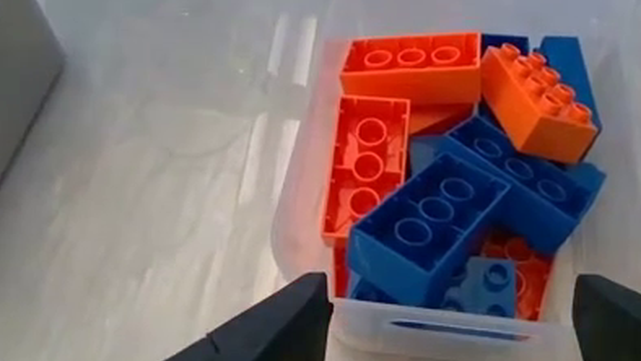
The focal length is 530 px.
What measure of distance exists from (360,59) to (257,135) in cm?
8.0

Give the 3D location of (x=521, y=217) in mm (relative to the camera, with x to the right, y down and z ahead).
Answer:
(80, 14, 201)

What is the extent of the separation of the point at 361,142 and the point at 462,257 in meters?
0.067

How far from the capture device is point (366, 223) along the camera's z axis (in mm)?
180

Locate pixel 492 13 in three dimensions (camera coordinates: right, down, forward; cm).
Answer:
(9.7, -9.4, 29.2)

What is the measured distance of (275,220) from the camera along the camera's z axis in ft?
0.900

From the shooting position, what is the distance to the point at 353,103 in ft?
0.763

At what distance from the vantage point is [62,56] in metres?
0.343

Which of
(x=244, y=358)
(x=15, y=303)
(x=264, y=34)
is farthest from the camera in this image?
(x=264, y=34)

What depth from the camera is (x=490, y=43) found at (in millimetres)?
281

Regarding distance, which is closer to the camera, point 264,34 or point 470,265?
point 470,265

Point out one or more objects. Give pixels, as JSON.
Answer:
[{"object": "clear plastic tray", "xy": [604, 10]}]

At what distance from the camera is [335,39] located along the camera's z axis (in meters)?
0.339

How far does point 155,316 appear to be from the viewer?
0.253m

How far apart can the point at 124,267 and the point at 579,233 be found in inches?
8.97

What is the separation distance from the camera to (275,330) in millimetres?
79

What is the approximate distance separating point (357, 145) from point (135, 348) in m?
0.136

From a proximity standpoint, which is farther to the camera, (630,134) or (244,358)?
(630,134)
